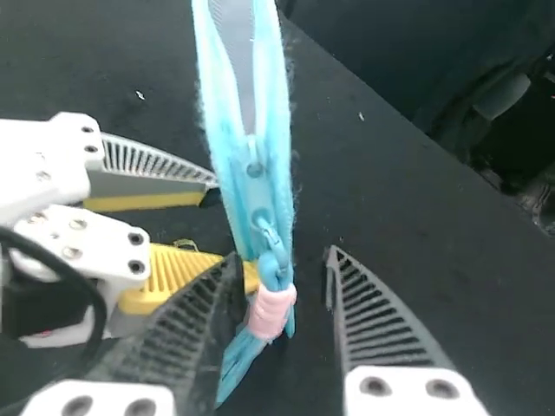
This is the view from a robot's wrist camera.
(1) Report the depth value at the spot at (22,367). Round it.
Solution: Maybe 9 in.
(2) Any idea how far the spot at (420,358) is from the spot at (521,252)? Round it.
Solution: Estimated: 14 in.
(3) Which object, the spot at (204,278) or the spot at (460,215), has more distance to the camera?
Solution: The spot at (460,215) lies farther out.
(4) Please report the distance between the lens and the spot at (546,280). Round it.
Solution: Its depth is about 15 in.
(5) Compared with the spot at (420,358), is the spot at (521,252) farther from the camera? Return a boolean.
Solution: true
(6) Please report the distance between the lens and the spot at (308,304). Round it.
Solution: I'd estimate 12 in.
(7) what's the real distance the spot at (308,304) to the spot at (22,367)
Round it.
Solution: My estimate is 7 in.
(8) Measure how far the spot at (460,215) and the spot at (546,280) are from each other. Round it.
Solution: It's about 4 in.
